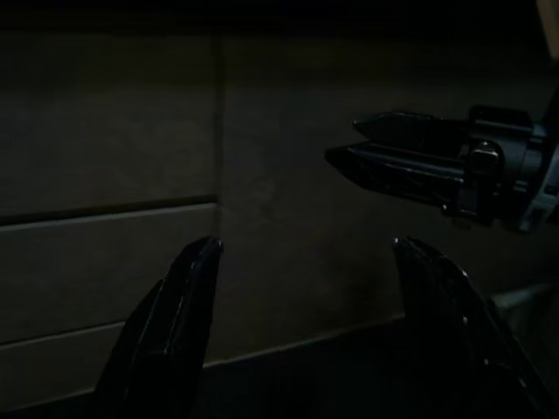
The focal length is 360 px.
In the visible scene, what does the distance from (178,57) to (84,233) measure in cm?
22.5

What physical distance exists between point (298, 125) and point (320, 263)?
0.27 metres

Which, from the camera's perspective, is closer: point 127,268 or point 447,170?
point 447,170

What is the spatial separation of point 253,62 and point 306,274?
36.8 centimetres

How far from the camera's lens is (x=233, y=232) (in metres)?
0.46

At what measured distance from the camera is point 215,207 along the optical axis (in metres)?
0.42

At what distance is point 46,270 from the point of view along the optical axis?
1.351ft

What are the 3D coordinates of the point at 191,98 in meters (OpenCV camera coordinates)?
(-0.082, -0.093, 0.316)

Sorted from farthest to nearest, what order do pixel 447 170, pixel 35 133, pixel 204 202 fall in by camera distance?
pixel 204 202 > pixel 35 133 > pixel 447 170

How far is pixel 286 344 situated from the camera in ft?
2.58

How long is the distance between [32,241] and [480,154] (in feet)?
1.38

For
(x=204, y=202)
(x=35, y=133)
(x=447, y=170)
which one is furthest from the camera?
(x=204, y=202)

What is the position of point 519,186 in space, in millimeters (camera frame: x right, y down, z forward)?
(117, -8, 179)

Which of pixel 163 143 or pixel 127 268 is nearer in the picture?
pixel 163 143

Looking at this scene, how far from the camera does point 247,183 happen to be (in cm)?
40.8

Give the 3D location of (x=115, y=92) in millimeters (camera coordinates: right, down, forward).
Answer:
(-139, -91, 294)

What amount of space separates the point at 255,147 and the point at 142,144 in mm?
110

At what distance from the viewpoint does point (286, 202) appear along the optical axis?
1.471ft

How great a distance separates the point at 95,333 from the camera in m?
0.53

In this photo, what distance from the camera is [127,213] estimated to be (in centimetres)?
38.6

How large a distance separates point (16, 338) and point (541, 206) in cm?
60.7

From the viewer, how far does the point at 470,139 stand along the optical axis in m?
0.19

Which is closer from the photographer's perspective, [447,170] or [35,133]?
[447,170]
